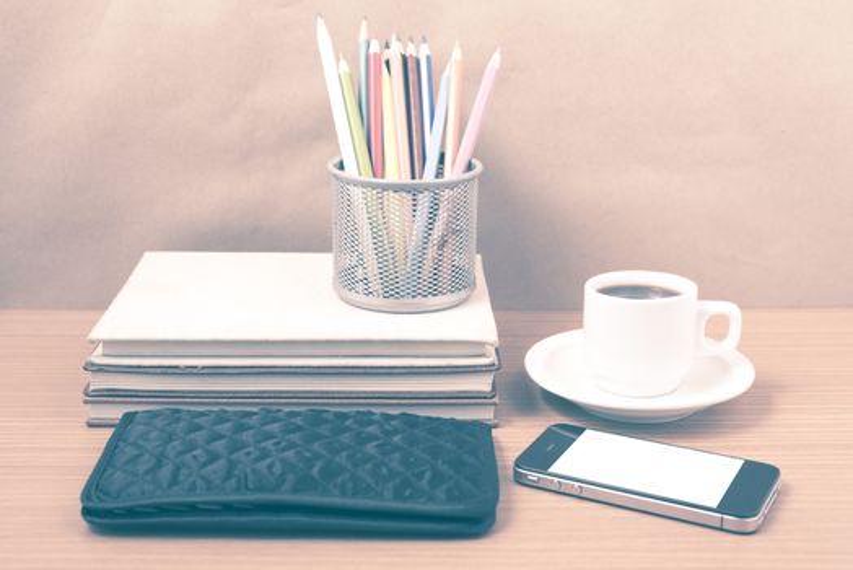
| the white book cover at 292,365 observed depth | 870 mm |
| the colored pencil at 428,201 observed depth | 899 mm |
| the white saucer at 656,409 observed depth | 865 mm |
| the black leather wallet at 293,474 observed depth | 787 mm |
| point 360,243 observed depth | 910 mm |
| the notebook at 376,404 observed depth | 875 mm |
